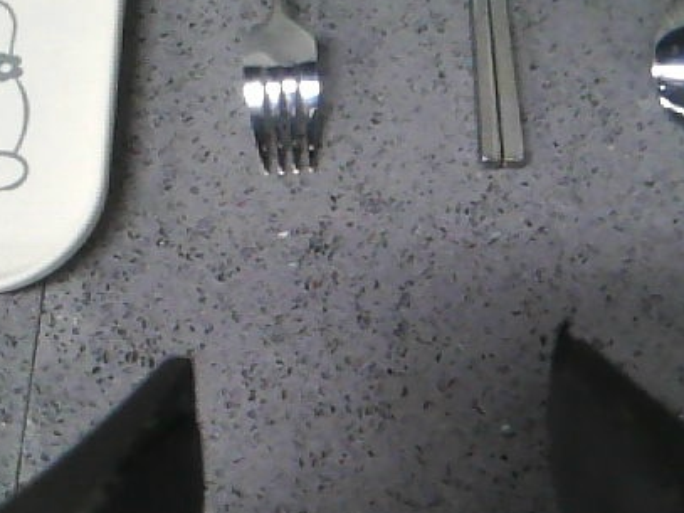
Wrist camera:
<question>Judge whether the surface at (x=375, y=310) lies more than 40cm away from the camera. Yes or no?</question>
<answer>No.</answer>
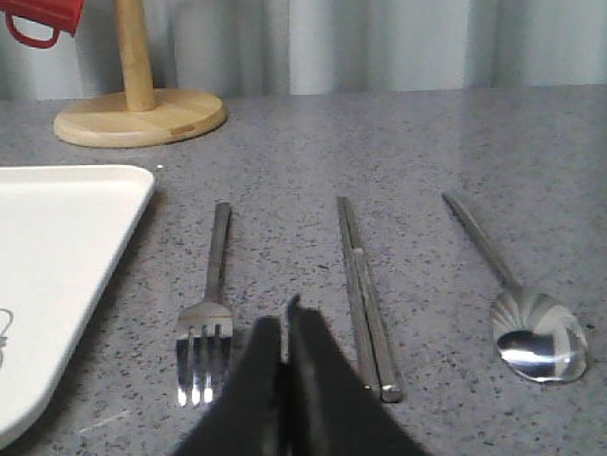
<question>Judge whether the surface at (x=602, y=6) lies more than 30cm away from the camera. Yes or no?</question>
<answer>Yes.</answer>
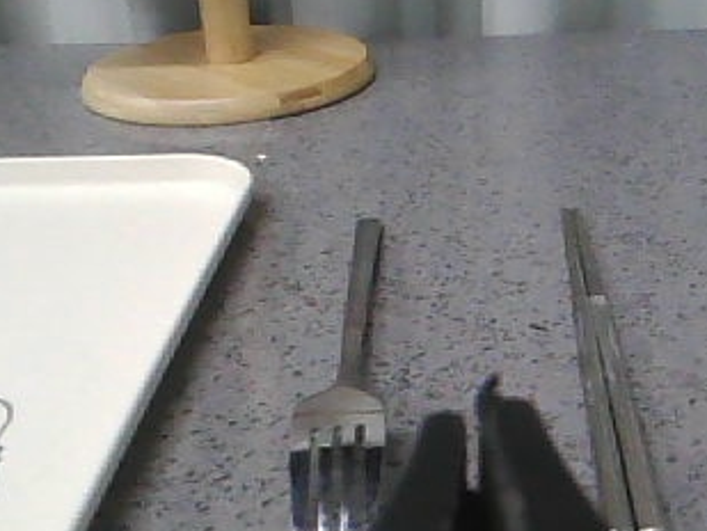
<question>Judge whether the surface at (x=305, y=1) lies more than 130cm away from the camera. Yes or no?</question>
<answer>No.</answer>
